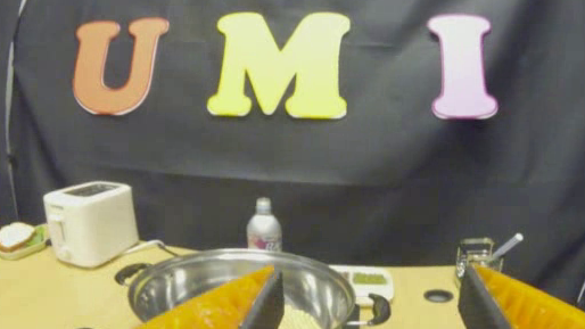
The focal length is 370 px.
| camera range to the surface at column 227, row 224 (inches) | 37.3 |
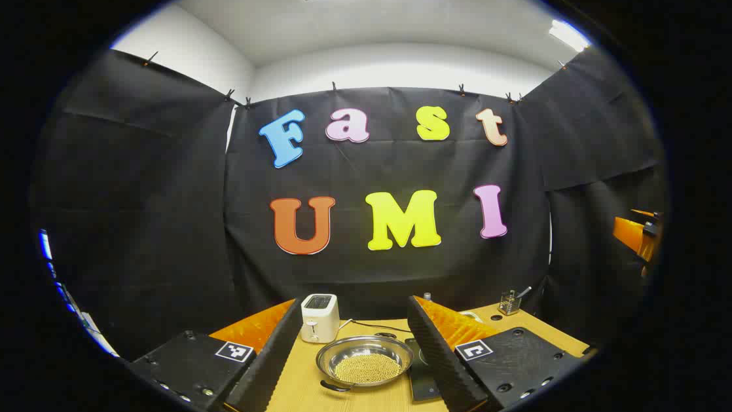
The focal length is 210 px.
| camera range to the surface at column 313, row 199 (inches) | 38.6 |
